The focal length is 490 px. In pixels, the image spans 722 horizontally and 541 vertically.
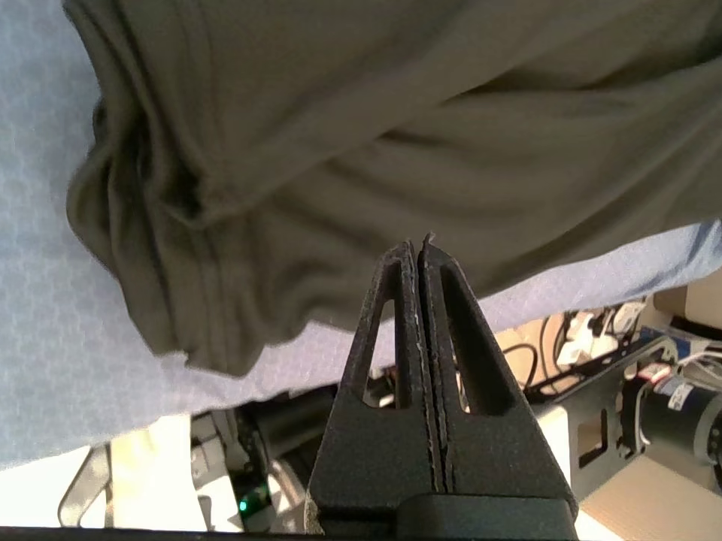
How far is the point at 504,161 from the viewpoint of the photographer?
9.88 inches

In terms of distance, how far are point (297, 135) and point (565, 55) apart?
149 millimetres

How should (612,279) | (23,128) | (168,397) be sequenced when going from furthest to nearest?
(612,279), (168,397), (23,128)

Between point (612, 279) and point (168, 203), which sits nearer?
point (168, 203)

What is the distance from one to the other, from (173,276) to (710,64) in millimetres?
319

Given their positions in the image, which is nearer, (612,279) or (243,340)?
(243,340)

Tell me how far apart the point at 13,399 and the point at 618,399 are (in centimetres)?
56.2

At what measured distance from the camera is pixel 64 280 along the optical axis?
0.17m

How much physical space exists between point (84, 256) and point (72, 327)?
0.03 metres

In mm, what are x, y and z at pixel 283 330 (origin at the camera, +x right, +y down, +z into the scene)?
(-32, 25, 201)

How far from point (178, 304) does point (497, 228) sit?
0.555 feet

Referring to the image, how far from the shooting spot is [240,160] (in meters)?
0.17

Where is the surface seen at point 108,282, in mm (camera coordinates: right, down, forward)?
(-93, 4, 180)

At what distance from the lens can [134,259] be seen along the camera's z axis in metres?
0.17

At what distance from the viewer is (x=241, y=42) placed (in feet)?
0.52

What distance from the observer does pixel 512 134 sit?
0.24 m

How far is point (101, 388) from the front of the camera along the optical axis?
0.20 meters

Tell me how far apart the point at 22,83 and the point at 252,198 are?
3.09 inches

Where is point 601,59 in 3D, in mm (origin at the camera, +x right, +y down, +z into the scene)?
(124, -109, 248)

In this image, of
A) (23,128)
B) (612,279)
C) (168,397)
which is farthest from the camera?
(612,279)

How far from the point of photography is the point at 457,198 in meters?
0.25

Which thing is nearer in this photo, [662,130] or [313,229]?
[313,229]

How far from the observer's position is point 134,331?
0.632 ft
